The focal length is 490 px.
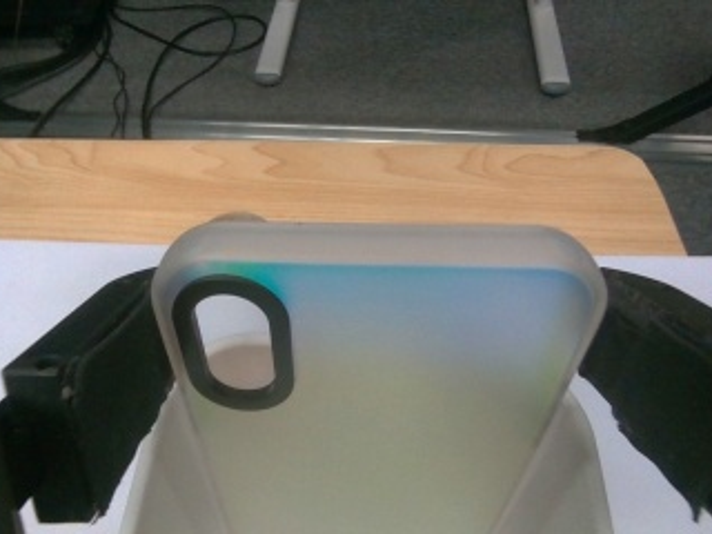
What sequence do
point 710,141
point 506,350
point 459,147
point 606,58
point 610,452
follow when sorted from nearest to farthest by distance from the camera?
point 506,350 < point 610,452 < point 459,147 < point 710,141 < point 606,58

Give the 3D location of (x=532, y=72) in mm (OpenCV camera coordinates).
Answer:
(478, -528, 1332)

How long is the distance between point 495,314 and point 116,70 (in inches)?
60.78

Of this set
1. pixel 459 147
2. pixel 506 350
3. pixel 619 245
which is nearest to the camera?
pixel 506 350

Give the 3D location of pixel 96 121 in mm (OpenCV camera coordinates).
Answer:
(-676, -380, 1220)

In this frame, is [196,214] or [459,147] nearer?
[196,214]

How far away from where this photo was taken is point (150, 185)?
0.296 m

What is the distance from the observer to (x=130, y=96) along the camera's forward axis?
127.1 cm

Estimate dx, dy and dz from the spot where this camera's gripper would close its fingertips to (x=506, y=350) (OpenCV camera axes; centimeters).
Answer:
(2.1, 0.7, -3.4)

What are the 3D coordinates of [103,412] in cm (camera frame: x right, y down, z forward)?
(-3.6, 2.1, 6.6)

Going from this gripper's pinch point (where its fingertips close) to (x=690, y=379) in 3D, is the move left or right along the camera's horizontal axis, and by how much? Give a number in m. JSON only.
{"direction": "right", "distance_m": 0.044}

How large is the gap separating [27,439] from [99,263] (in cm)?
20.5

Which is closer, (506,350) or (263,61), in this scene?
(506,350)

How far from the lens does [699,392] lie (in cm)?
6.9

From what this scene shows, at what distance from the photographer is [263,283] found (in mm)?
70

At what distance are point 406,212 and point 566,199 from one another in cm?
9.5

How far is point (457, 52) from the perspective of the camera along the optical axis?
4.496ft

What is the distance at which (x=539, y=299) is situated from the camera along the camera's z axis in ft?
0.238

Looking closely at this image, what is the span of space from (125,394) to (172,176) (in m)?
0.255

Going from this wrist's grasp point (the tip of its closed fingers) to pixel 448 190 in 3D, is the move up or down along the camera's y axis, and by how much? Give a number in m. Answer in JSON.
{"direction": "up", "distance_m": 0.053}

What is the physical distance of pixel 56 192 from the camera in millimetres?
293

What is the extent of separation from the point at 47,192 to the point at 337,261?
0.298m

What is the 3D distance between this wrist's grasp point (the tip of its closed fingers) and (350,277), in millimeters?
43

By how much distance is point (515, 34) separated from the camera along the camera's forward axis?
1415mm

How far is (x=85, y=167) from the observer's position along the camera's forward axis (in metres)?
0.304

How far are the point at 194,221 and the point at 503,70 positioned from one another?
127.1cm
